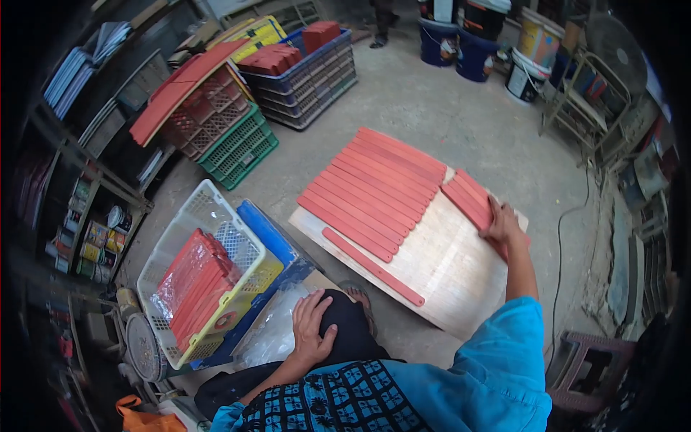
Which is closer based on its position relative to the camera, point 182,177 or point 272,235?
point 272,235

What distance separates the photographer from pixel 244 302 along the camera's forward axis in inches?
20.56

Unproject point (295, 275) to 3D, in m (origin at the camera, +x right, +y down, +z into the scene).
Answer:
(-0.165, 0.170, 0.667)

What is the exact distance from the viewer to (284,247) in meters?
0.614

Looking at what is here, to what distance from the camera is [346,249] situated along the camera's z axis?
54.8 centimetres

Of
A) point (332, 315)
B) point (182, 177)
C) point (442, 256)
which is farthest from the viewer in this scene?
point (182, 177)

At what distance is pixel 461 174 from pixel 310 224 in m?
0.455

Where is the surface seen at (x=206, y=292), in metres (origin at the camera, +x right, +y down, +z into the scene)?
(-0.379, 0.191, 0.481)

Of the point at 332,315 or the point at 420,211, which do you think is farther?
the point at 420,211

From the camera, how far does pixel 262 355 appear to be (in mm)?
608

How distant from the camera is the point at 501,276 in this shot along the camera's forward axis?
0.473 meters

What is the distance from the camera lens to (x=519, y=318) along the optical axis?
9.55 inches

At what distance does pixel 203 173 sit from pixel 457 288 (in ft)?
5.380

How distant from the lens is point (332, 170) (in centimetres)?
63.1

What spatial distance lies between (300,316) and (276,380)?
14.3cm

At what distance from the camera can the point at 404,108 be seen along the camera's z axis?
112.6 centimetres

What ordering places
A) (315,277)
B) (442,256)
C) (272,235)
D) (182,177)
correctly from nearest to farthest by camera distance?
(442,256)
(272,235)
(315,277)
(182,177)

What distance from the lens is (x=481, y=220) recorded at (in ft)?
1.660

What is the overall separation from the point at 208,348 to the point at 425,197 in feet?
2.464

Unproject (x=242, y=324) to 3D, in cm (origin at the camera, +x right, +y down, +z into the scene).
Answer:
(-32.4, 31.7, 56.8)

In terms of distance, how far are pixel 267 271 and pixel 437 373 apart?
0.501m

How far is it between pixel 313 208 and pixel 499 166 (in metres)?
0.952

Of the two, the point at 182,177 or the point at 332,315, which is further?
the point at 182,177
